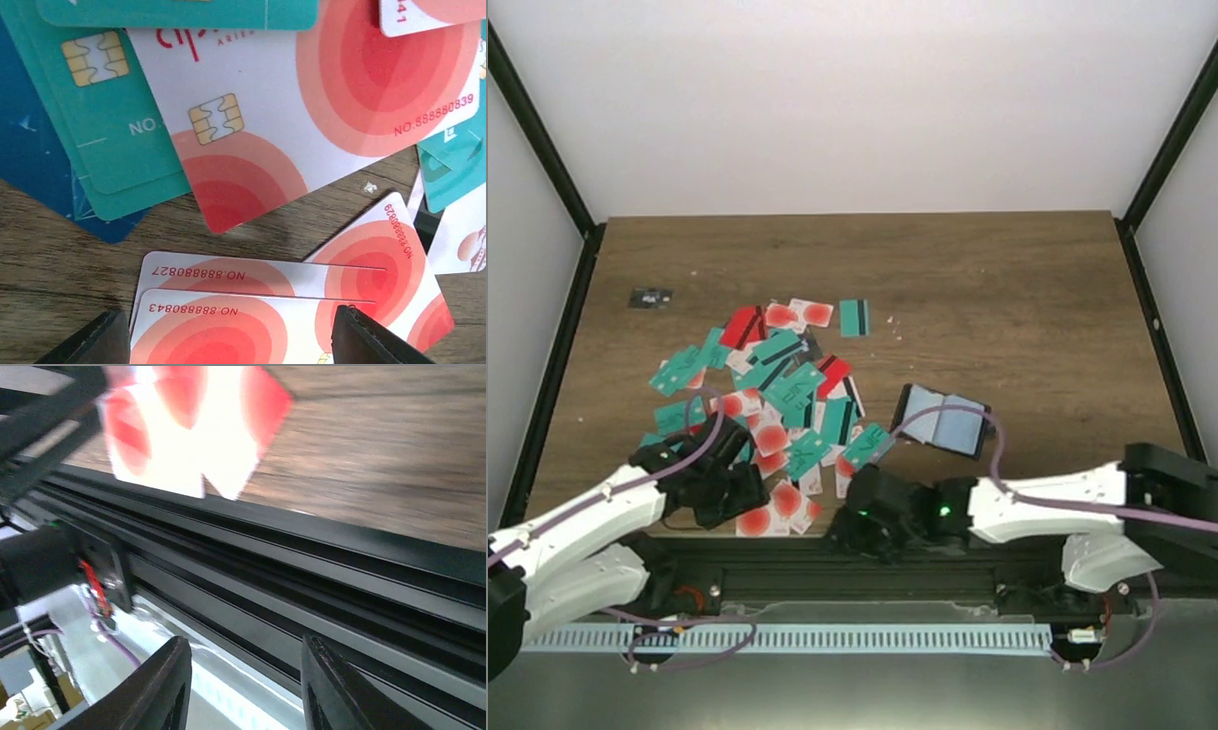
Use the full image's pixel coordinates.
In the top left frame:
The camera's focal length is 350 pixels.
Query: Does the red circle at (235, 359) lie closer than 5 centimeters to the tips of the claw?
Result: yes
